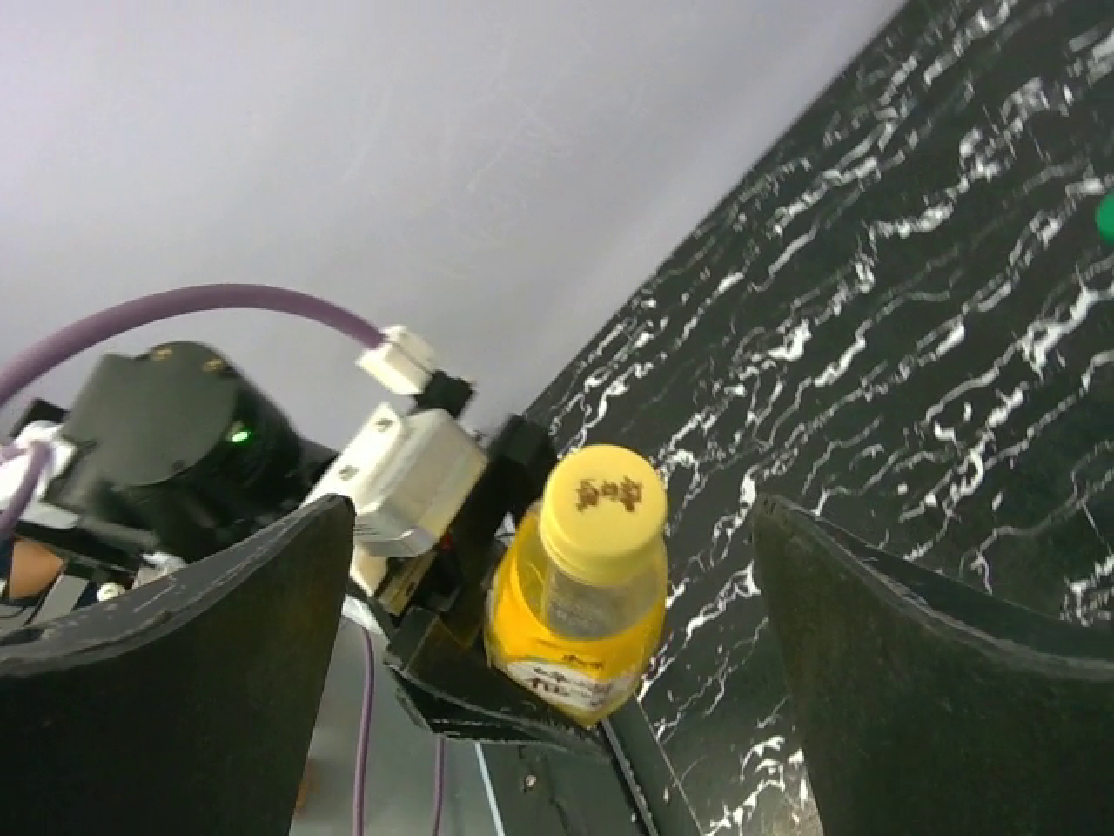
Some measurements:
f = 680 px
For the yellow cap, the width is 0.030 metres.
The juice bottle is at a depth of 0.174 metres.
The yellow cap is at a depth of 0.168 metres.
